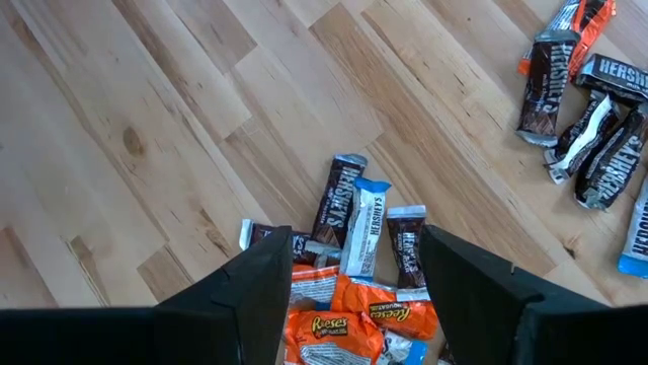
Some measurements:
[request] Are the gripper's fingertips right or left of the orange wrapper from this viewpoint?
[reply] right
[request] quick one: gripper goes right, does it move toward the white-and-blue wrapped candy? Return a boolean.
[reply] true
[request] Would a 27 cm advance of the gripper leave its fingertips short of the spot where they're even with the white-and-blue wrapped candy? Return a boolean.
[reply] false
